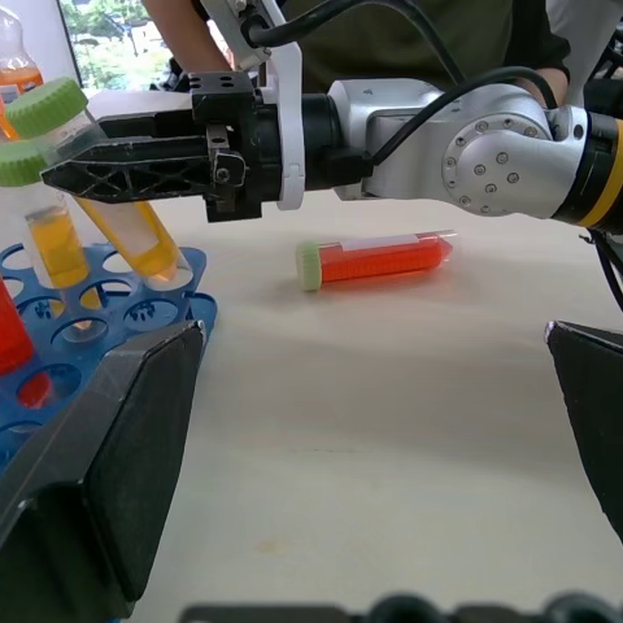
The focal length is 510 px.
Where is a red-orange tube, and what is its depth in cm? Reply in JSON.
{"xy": [377, 257], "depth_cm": 37.0}
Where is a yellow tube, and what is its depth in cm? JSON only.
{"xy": [55, 234], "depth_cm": 27.5}
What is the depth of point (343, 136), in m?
0.262
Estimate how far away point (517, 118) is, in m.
0.248
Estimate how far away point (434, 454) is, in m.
0.264
